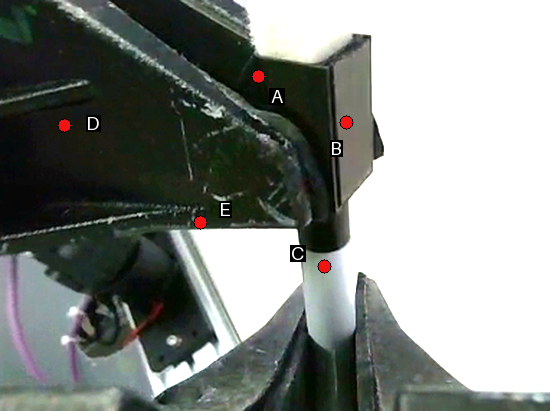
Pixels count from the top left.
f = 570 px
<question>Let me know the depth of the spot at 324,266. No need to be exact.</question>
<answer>101 millimeters</answer>
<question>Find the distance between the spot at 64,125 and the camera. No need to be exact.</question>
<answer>95 millimeters</answer>
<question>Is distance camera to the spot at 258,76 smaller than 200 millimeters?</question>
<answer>yes</answer>
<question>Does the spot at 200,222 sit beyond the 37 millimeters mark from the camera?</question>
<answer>yes</answer>
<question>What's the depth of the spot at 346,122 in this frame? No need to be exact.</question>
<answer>81 millimeters</answer>
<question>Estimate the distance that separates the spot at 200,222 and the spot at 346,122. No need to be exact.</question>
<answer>27 millimeters</answer>
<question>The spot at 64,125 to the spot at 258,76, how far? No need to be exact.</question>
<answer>35 millimeters</answer>
